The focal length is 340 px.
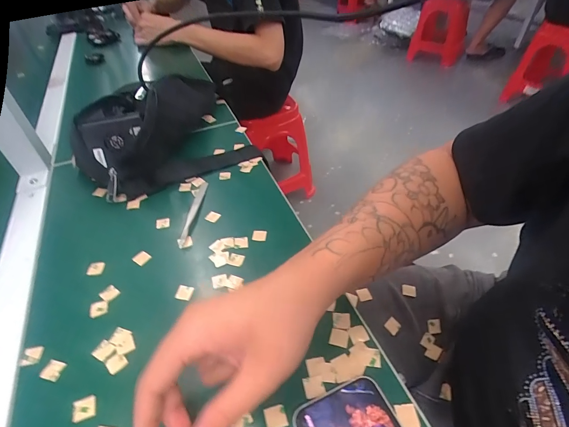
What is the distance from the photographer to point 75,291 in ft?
1.163

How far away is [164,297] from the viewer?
343mm

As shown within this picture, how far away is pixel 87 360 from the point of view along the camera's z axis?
0.297 meters

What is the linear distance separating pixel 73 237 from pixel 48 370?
6.63 inches

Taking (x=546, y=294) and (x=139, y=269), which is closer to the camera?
(x=546, y=294)

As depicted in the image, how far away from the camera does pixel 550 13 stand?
5.924ft

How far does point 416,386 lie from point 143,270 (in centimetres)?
33.9

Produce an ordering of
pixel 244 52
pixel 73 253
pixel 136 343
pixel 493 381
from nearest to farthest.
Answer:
pixel 136 343, pixel 493 381, pixel 73 253, pixel 244 52

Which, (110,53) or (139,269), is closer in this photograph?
(139,269)

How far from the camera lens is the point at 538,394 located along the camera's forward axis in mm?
229

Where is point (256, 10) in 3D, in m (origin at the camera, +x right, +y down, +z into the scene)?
(-0.082, -0.599, 0.994)

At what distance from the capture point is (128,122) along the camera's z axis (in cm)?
44.8

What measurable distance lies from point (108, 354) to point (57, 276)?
13.0 cm

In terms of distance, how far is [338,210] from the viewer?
1529 millimetres

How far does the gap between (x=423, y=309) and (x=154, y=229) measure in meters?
0.341

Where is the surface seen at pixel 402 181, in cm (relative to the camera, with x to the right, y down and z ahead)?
(11.2, -3.0, 32.0)

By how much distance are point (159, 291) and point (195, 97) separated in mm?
380

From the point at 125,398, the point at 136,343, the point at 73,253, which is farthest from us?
the point at 73,253

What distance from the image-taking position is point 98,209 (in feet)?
1.461

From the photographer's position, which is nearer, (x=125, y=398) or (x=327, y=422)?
(x=327, y=422)

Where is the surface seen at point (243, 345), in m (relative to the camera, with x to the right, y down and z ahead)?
(-0.025, 0.081, 0.208)

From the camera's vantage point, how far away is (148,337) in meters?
0.309

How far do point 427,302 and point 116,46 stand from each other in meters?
1.116
